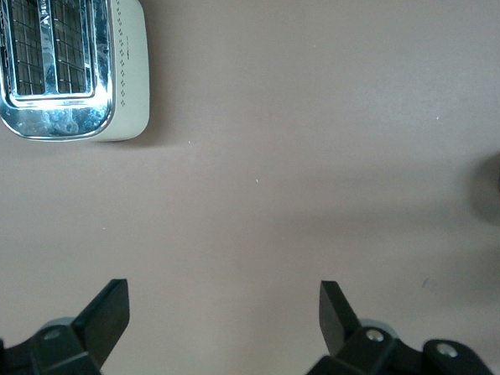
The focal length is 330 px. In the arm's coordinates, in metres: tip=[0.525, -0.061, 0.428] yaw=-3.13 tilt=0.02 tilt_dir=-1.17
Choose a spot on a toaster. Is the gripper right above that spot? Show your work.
Toaster: at (67, 34)
Going straight down, the gripper lands at: (241, 195)
Error right in the picture ≈ -0.220 m
Error up in the picture ≈ 0.238 m
Picture right, in the arm's axes = (cos(yaw), sin(yaw)) = (cos(-3.13), sin(-3.13)) = (-1.000, -0.012)
Picture up, in the arm's axes = (-sin(yaw), cos(yaw)) = (0.012, -1.000)
Move = error right · picture right + error up · picture up = -0.220 · (-1.000, -0.012) + 0.238 · (0.012, -1.000) = (0.223, -0.235) m
Goal = tip + move = (0.525, -0.061) + (0.223, -0.235) = (0.748, -0.296) m
Distance to move = √(0.223² + (-0.235)²) = 0.324 m
Lined up (within 0.02 m)? 0.324 ≥ 0.02, so no
